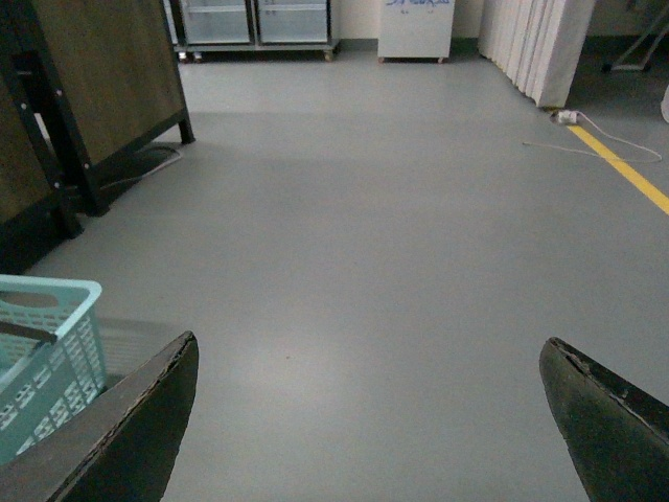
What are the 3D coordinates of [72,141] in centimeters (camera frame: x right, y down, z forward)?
(-71.8, -31.3, 113.0)

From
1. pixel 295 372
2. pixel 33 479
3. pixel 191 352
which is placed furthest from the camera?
pixel 295 372

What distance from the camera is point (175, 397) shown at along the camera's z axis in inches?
3.33

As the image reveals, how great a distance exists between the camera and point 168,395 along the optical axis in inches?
3.23

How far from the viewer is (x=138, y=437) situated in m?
0.073

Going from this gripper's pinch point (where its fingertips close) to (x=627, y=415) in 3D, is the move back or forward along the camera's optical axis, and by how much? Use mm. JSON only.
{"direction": "back", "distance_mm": 27}

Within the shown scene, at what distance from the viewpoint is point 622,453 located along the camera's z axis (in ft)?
0.247

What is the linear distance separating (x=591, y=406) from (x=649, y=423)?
0.47 inches

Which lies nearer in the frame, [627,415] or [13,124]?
[627,415]

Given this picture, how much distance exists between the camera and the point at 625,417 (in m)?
0.074

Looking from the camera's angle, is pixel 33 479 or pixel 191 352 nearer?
pixel 33 479

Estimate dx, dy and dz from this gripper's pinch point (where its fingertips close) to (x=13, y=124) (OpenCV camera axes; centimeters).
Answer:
(-76.2, -33.0, 86.6)

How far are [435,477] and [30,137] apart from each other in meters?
1.155

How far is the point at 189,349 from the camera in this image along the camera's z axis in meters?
0.092

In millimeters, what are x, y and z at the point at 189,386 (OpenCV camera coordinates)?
(-32, 29, 93)

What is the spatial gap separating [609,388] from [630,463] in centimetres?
1.3

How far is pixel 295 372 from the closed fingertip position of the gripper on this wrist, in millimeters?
697

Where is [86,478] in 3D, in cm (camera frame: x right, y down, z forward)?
(-3.7, 3.3, 6.1)

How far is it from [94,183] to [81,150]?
10.7 cm

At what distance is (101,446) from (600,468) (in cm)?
9.1

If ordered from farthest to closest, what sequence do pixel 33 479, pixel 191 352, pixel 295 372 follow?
pixel 295 372 > pixel 191 352 > pixel 33 479

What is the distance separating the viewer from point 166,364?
0.083m

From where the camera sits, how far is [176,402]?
8.5cm

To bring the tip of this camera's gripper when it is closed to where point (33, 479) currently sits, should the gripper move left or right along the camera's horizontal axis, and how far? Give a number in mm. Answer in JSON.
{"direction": "left", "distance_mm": 50}

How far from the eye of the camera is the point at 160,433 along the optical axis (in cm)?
8.0
